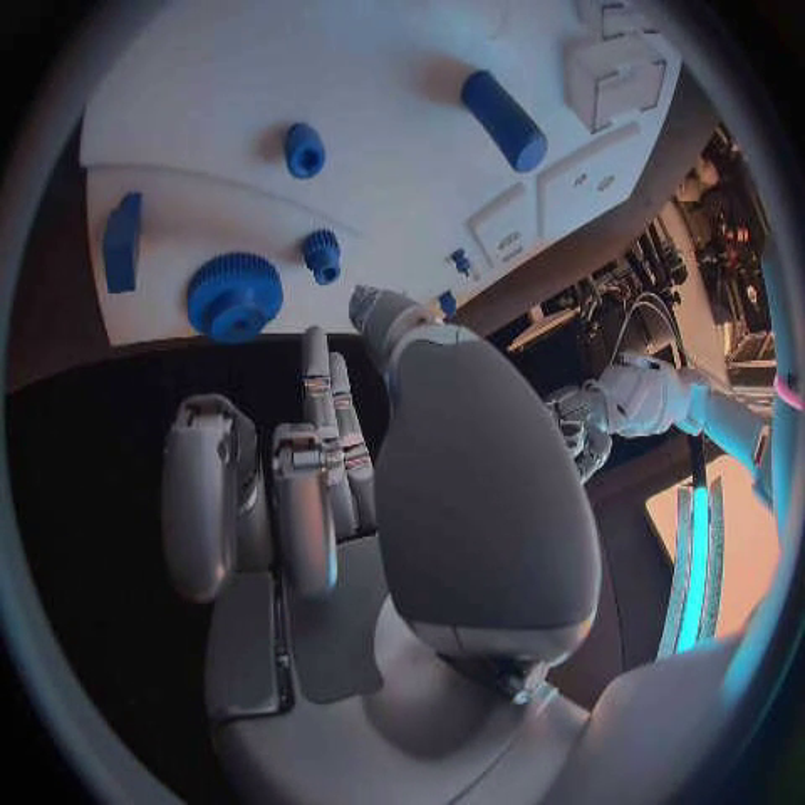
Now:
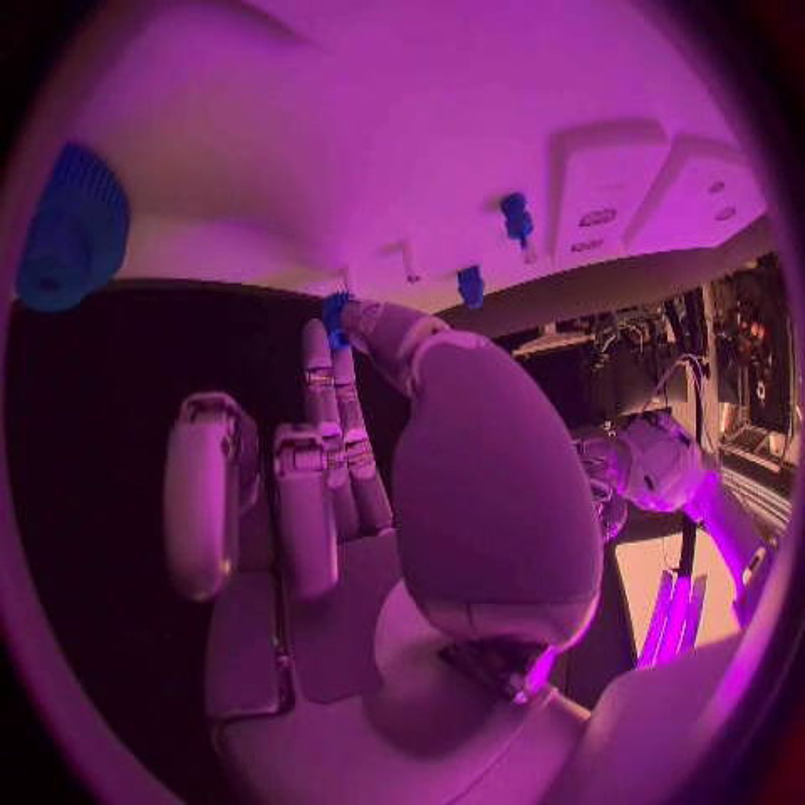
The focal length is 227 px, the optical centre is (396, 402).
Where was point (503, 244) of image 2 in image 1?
[458, 277]
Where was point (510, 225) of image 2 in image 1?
[459, 267]
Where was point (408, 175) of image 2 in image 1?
[403, 263]
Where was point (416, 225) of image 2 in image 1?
[409, 282]
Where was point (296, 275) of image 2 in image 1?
[343, 324]
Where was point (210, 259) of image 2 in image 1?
[299, 321]
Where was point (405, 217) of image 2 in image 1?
[402, 280]
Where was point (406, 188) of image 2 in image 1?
[402, 268]
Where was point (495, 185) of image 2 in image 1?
[446, 250]
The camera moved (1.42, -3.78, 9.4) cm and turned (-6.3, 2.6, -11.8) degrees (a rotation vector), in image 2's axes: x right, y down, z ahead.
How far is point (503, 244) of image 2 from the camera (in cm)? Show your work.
Match in image 1: (458, 277)
Lens distortion: too large to triangulate
Depth ≈ 13.3 cm
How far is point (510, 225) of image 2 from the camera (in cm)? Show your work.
Match in image 1: (459, 267)
Lens distortion: too large to triangulate
Depth ≈ 9.5 cm
